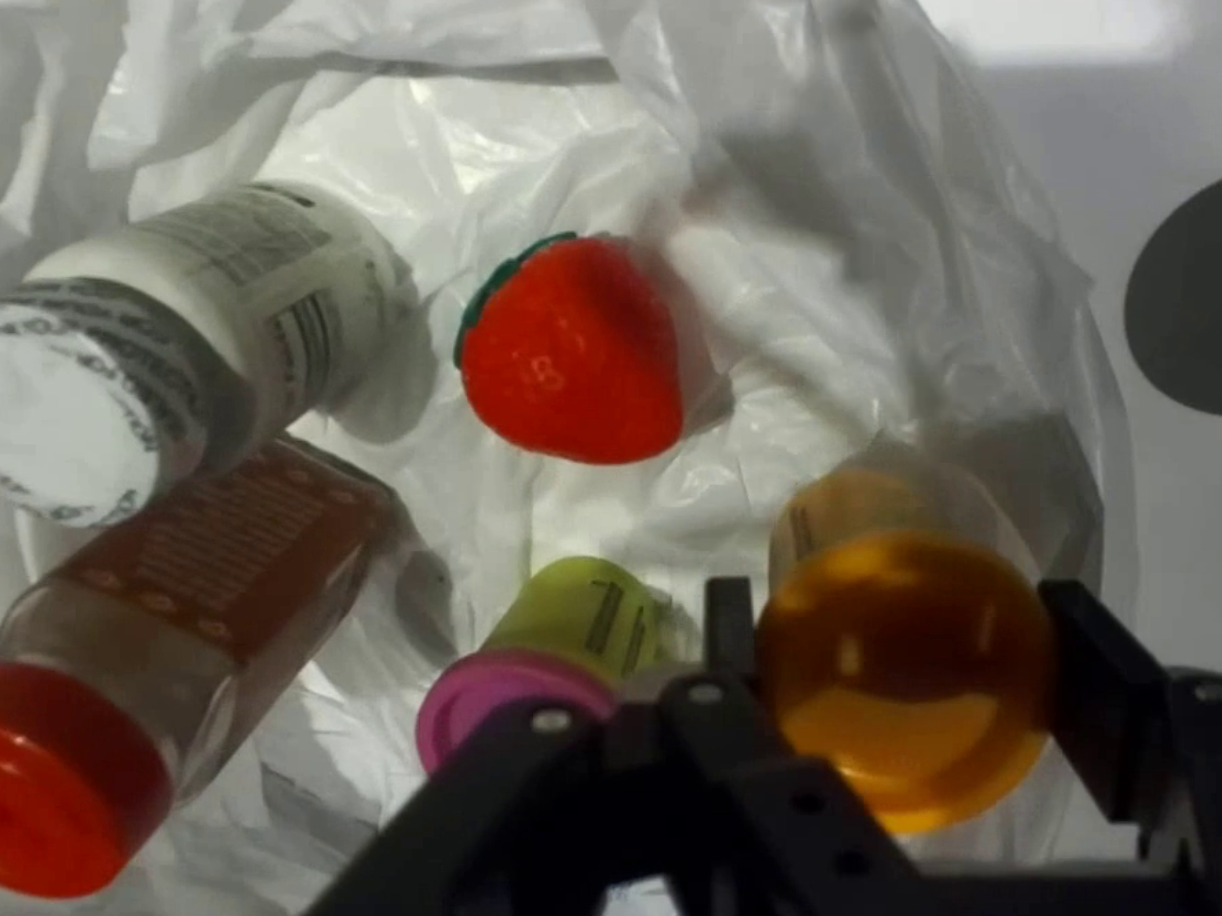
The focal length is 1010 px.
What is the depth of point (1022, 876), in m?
0.096
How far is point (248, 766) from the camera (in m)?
0.312
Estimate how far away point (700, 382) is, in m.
0.230
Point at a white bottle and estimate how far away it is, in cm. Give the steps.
Pixel: (197, 321)
Edges: (116, 230), (228, 467)
Span in the image = sqrt((228 - 116)^2 + (467 - 230)^2) = 262 px
Physical span ≈ 4.4 cm
Depth = focal length * physical span / span in the image = 1010 * 4.4 / 262 = 17.0 cm
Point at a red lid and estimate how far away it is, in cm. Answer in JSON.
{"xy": [26, 776], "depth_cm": 17.2}
